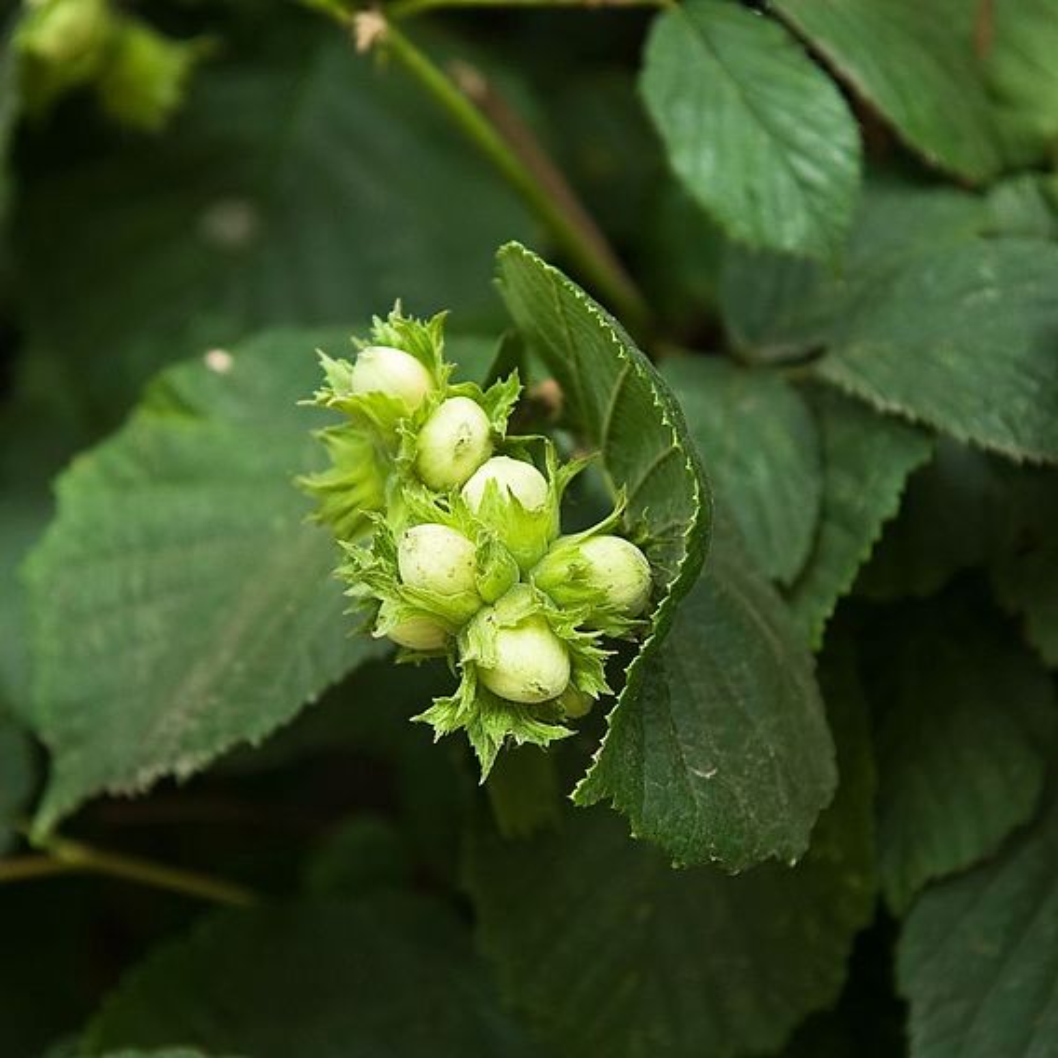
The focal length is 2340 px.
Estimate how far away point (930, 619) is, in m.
0.545
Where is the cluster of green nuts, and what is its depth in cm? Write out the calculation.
Location: (468, 541)
Edges: (360, 347), (569, 731)
Span in pixels = √((569 - 360)² + (731 - 347)²) = 437 px
Real span ≈ 7.6 cm
Distance = focal length · real span / span in pixels = 2340 · 7.6 / 437 = 40.7 cm
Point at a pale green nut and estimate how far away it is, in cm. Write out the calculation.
Location: (598, 572)
Edges: (539, 565), (649, 580)
Span in pixels = √((649 - 539)² + (580 - 565)²) = 111 px
Real span ≈ 1.9 cm
Distance = focal length · real span / span in pixels = 2340 · 1.9 / 111 = 40.1 cm
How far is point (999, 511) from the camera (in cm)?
51.9
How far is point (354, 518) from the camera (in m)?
0.448
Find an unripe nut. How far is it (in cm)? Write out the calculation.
Location: (453, 444)
Edges: (433, 487), (474, 401)
Span in pixels = √((474 - 433)² + (487 - 401)²) = 95 px
Real span ≈ 1.7 cm
Distance = focal length · real span / span in pixels = 2340 · 1.7 / 95 = 41.9 cm
